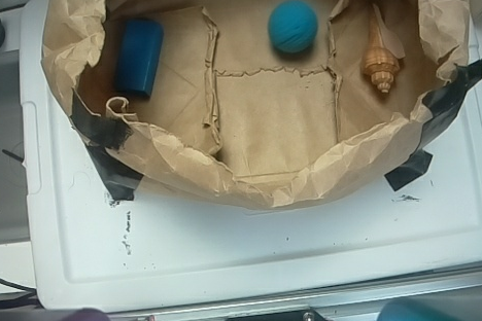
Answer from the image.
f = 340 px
1. What does the round blue ball at (293, 27) measure across?
A) 1.9 centimeters
B) 4.1 centimeters
B
2. If you measured the flat blue block at (137, 55) with a tape, what would you get along its longest side?
A) 4.0 centimeters
B) 6.9 centimeters
B
3. Tell me the width of the flat blue block at (137, 55) in the real world.
A) 2.2 centimeters
B) 5.1 centimeters
C) 7.7 centimeters
D) 3.4 centimeters
D
4. How far are the round blue ball at (293, 27) and the white bench at (261, 248) from each other?
A) 4.8 centimeters
B) 9.3 centimeters
C) 18.3 centimeters
C
5. depth from camera for the flat blue block at (137, 55)
A) 17.0 centimeters
B) 28.7 centimeters
C) 10.0 centimeters
B
